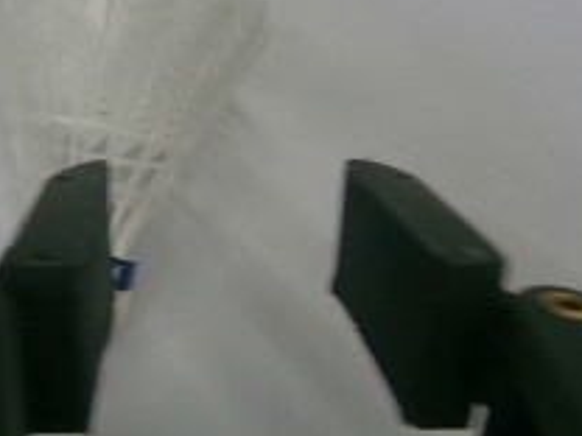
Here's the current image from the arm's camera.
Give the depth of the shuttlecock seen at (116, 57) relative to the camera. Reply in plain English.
About 150 mm.
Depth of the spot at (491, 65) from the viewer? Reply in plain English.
Depth: 177 mm.
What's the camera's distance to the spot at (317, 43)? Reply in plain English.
Maybe 175 mm.
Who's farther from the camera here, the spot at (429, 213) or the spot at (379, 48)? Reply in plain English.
It would be the spot at (379, 48).
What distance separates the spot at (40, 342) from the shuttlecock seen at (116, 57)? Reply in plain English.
Estimated: 97 mm.
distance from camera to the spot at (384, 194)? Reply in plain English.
It's 93 mm away.
